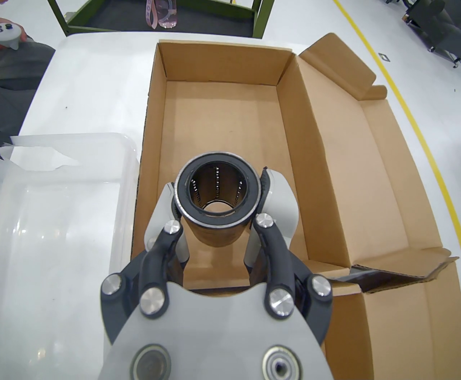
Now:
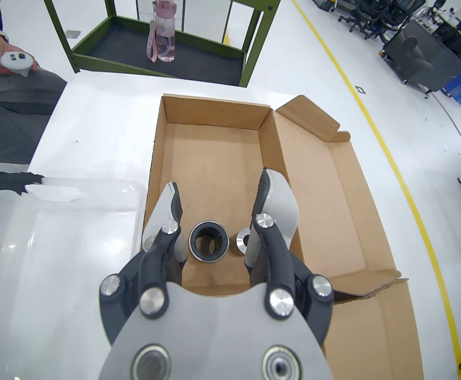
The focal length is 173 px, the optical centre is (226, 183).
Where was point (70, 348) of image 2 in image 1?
[64, 337]
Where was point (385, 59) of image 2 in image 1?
[410, 24]
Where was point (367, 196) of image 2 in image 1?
[409, 163]
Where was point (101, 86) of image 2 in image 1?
[92, 47]
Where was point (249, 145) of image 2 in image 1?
[265, 103]
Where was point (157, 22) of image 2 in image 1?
out of view
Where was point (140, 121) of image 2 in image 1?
[136, 81]
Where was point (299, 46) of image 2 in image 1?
[314, 10]
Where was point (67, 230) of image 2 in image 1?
[57, 204]
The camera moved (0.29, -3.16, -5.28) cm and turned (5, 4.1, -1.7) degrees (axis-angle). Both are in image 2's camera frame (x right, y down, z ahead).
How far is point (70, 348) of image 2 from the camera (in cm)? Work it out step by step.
Same point in image 1: (64, 337)
Lens distortion: too large to triangulate
Depth: about 19.8 cm
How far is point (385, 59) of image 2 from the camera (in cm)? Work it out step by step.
Same point in image 1: (410, 24)
Lens distortion: too large to triangulate
Depth: about 251.4 cm
